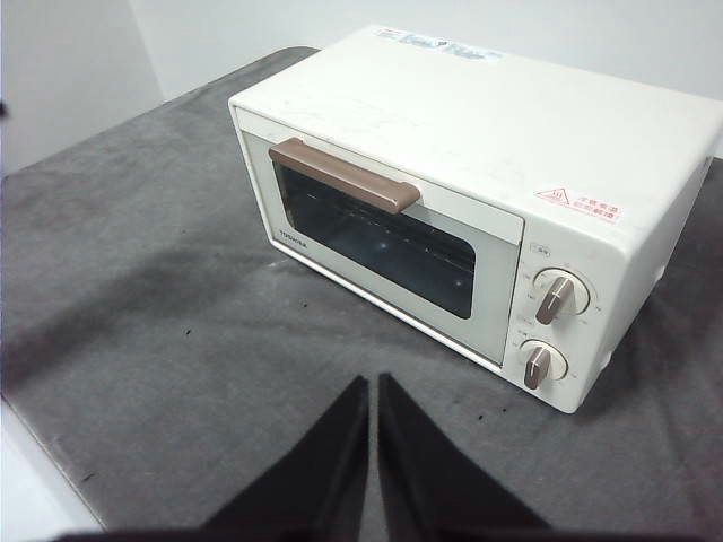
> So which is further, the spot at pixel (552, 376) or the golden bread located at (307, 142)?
Golden bread not visible.
